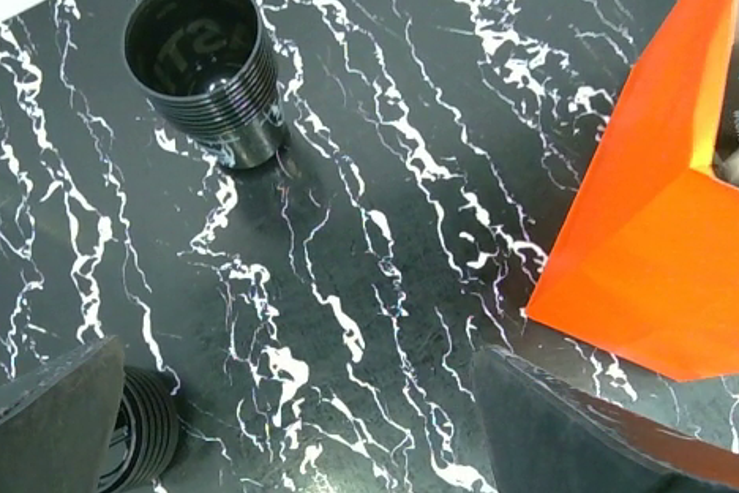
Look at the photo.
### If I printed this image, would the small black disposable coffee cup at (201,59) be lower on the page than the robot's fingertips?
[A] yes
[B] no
B

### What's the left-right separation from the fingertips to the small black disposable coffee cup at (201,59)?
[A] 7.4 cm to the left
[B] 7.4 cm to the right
A

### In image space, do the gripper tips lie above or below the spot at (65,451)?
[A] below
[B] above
B

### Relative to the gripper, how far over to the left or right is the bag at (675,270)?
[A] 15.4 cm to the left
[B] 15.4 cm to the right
B

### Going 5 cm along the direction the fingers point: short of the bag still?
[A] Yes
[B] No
A

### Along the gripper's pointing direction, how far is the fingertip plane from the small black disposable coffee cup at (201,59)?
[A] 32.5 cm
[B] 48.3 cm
A

